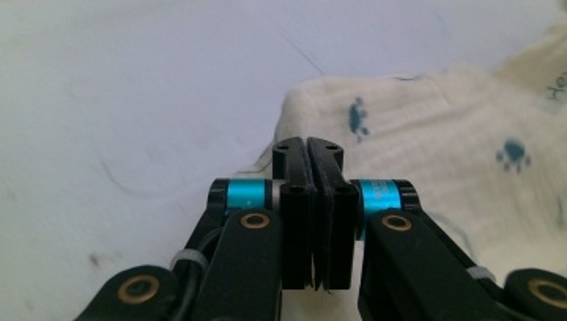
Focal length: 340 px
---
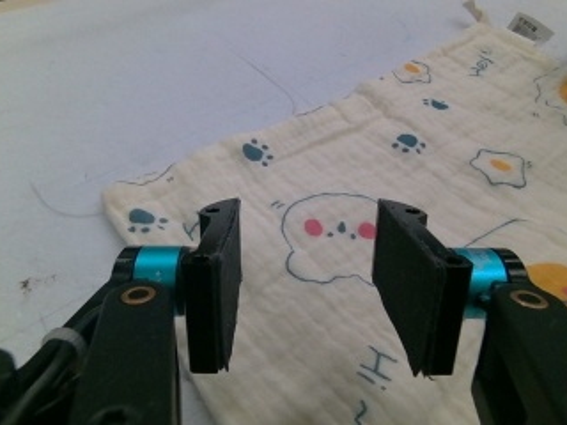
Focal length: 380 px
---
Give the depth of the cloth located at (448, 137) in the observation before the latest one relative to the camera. The cloth located at (448, 137) in the observation before the latest one has a depth from the camera of 18.5 centimetres.
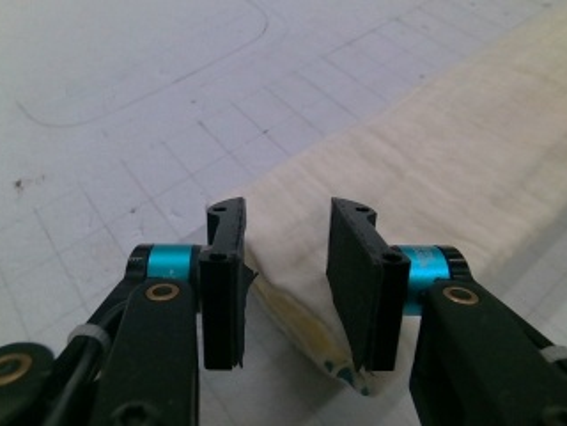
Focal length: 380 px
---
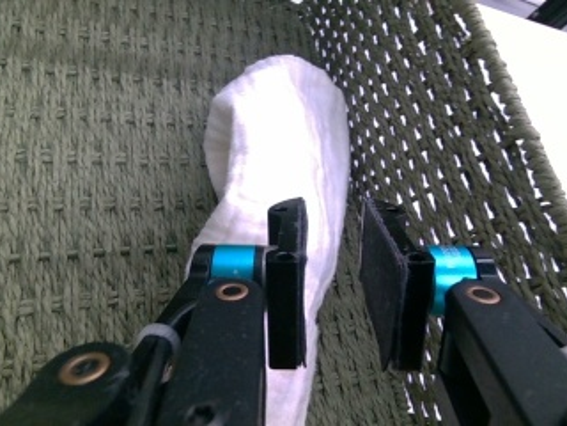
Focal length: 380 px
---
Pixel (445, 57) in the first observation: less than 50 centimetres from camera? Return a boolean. True
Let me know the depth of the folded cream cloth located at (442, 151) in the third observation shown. Judging by eye, the folded cream cloth located at (442, 151) in the third observation shown is 16.9 centimetres from the camera.
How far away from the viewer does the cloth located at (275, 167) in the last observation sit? The z-distance from the camera to the cloth located at (275, 167) in the last observation is 15.7 centimetres.
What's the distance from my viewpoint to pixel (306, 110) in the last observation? Seen from the camera, pixel (306, 110) in the last observation lies at a depth of 19.8 centimetres.
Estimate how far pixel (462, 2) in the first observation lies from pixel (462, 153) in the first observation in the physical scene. The actual distance between pixel (462, 153) in the first observation and pixel (462, 2) in the first observation is close to 20.0 centimetres.
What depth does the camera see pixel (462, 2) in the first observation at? In camera coordinates, pixel (462, 2) in the first observation has a depth of 30.7 centimetres.
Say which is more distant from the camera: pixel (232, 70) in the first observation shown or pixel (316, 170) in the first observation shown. Comparing pixel (232, 70) in the first observation shown with pixel (316, 170) in the first observation shown, the object at greater depth is pixel (232, 70) in the first observation shown.
